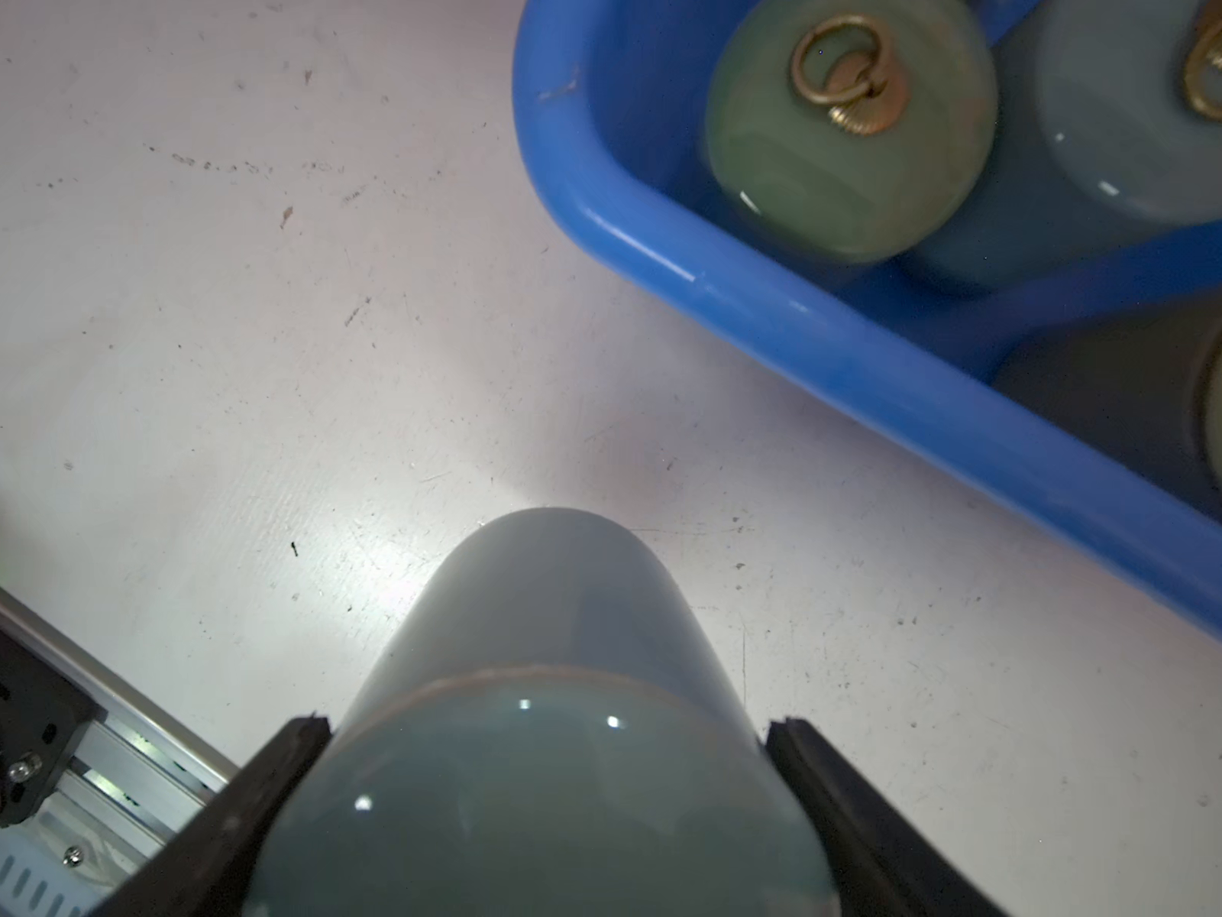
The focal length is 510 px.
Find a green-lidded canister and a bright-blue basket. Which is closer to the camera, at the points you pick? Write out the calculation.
Green-lidded canister: pixel (850, 112), depth ~ 14.0 cm
Bright-blue basket: pixel (890, 351), depth ~ 11.3 cm
Compare the depths: 11.3 < 14.0
Closer: bright-blue basket
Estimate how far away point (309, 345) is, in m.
0.254
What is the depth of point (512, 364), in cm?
24.6
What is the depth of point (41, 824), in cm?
27.2
